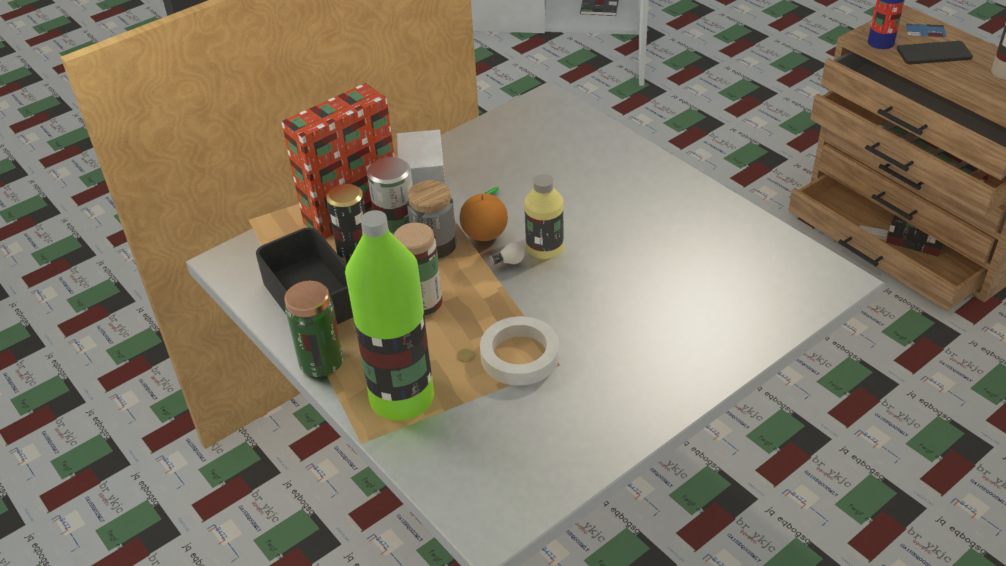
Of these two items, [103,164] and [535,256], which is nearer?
[535,256]

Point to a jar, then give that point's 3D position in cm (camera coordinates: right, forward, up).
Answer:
(313,328), at (-25.0, 144.1, -6.0)

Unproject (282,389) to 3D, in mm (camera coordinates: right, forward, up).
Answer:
(-480, 2376, -232)

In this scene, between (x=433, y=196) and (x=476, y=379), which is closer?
(x=476, y=379)

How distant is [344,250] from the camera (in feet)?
5.37

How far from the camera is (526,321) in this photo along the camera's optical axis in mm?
1541

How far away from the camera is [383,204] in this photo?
1662 millimetres

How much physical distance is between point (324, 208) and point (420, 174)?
0.519 feet

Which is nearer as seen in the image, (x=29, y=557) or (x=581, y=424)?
(x=581, y=424)

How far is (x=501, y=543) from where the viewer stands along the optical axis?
1.30m

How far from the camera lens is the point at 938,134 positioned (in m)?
2.35

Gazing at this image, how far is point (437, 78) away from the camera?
2.20 meters

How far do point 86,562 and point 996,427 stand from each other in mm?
1859

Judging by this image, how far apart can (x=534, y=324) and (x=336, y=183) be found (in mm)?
395

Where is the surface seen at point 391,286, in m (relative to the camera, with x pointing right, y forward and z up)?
(-0.131, 1.291, -0.005)

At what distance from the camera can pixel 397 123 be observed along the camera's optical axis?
2.19m

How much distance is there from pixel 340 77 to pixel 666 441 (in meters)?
1.00

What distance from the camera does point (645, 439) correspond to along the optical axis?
4.621 feet
